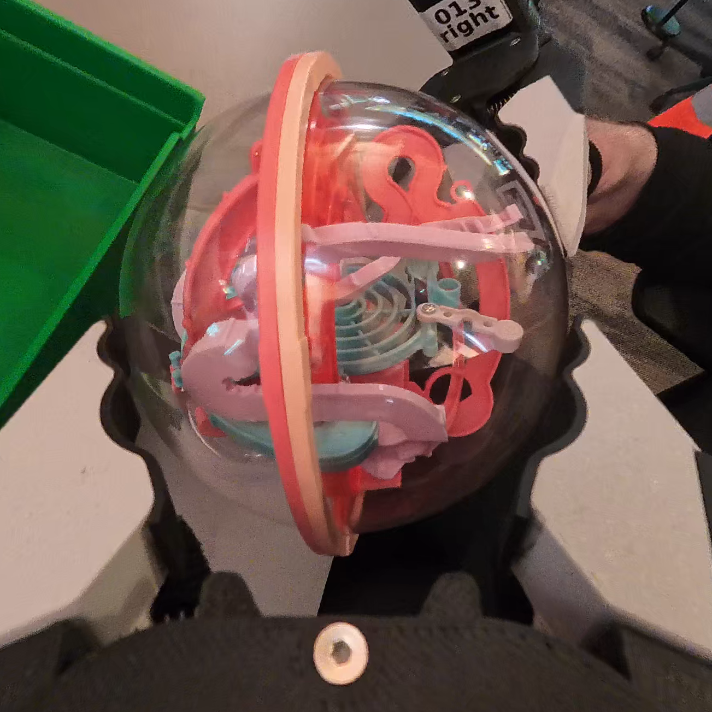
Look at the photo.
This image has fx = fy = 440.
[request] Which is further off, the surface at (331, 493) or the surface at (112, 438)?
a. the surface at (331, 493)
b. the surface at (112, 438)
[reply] a.
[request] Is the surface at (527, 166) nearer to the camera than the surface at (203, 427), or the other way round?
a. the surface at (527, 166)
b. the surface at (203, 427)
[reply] b.
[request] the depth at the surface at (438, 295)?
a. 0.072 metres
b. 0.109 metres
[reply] b.
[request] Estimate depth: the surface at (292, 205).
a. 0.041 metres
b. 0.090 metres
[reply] b.
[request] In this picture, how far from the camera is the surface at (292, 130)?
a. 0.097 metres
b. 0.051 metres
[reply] a.
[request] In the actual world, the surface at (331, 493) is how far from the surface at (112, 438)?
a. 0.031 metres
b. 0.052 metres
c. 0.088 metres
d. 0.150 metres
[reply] b.
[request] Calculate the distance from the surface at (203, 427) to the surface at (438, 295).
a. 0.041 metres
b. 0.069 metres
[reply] b.
